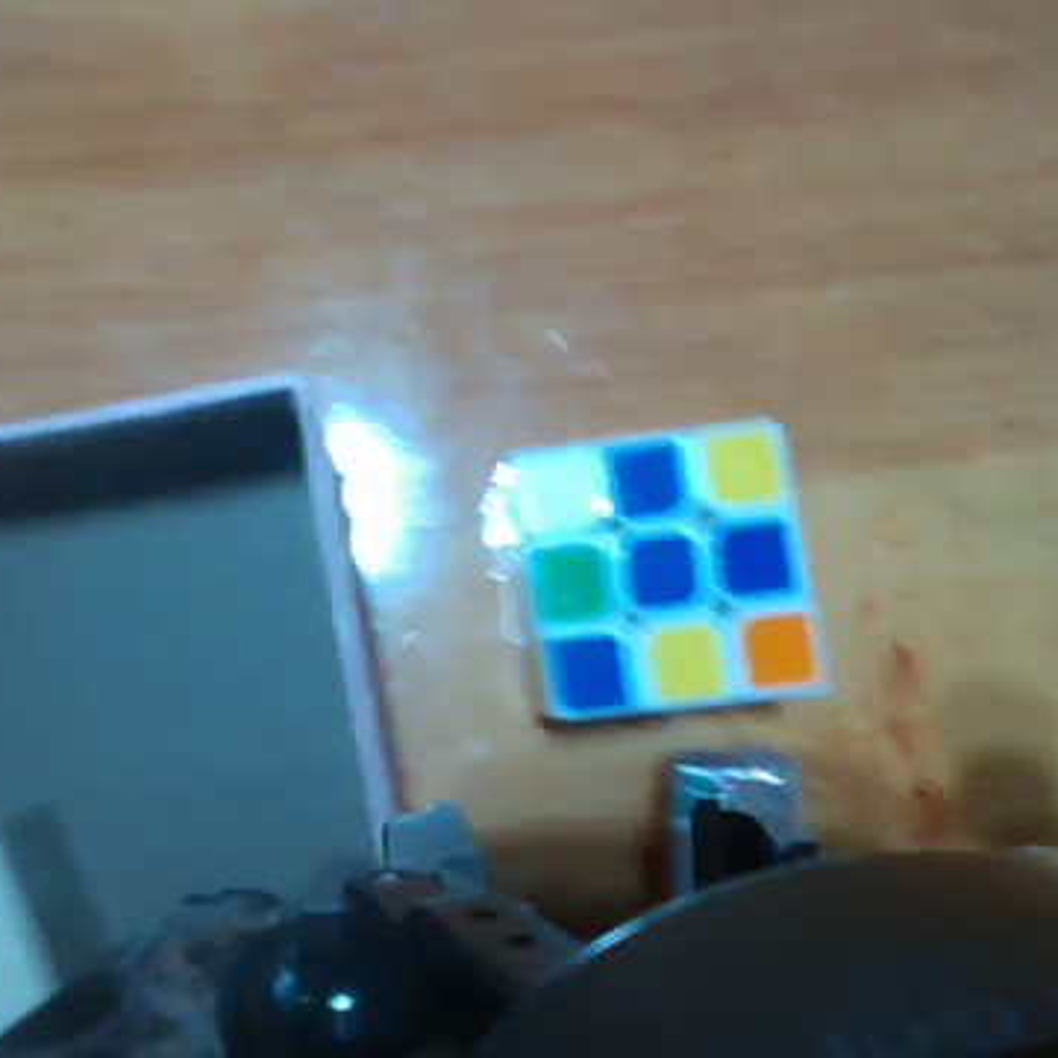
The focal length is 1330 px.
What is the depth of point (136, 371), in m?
0.332
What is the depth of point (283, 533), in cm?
32.6
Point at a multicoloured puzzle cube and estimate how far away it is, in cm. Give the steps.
Pixel: (674, 618)
Edges: (526, 592), (803, 554)
Size in the image = √((803 - 526)² + (592 - 554)²) = 280 px
True size ≈ 5.5 cm
Distance = focal length · true size / size in the image = 1330 · 5.5 / 280 = 26.1 cm
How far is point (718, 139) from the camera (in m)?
0.331
